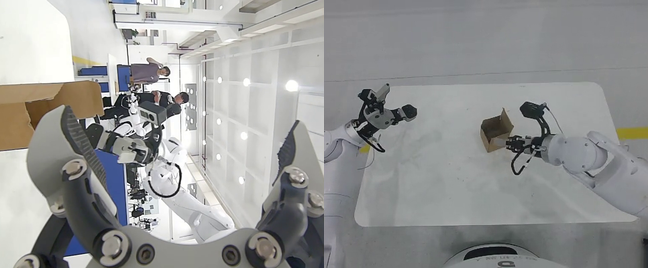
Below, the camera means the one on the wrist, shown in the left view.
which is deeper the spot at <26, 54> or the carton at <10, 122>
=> spot at <26, 54>
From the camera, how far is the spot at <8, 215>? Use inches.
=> 15.4
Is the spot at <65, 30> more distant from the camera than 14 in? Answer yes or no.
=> Yes.
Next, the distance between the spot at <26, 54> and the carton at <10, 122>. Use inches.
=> 9.4
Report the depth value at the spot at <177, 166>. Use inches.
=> 20.3
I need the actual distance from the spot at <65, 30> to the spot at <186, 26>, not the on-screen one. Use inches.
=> 227.4
